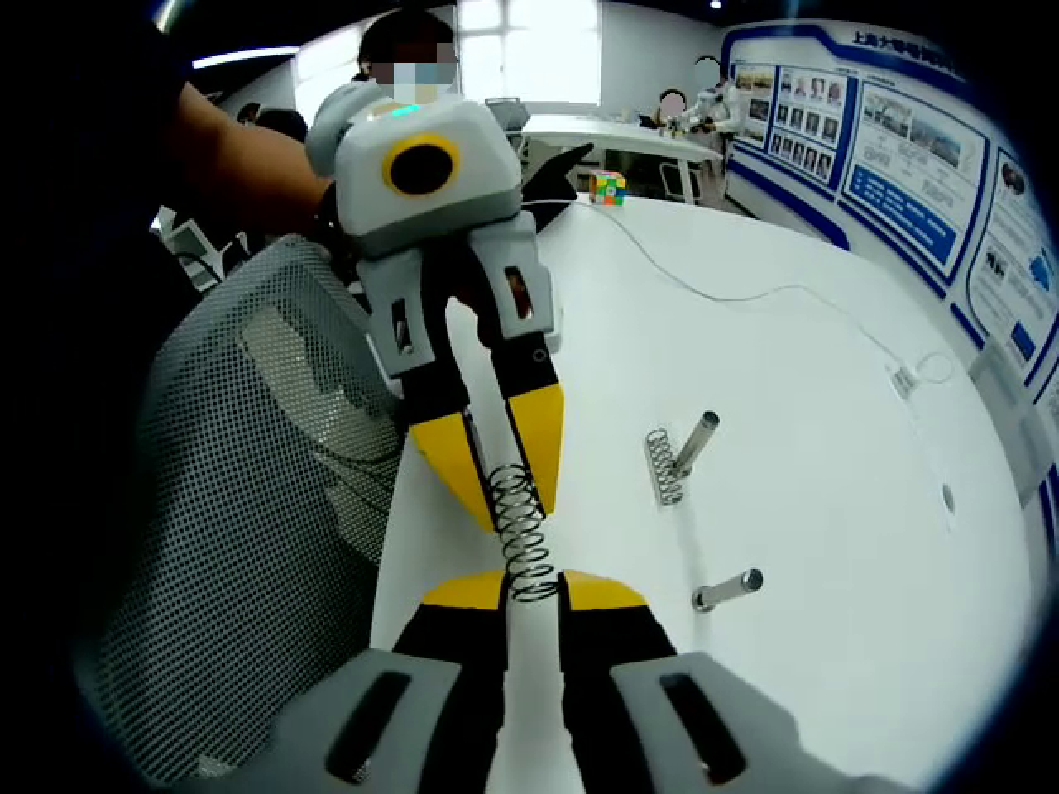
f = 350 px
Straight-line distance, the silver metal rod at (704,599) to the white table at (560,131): 205.4 centimeters.
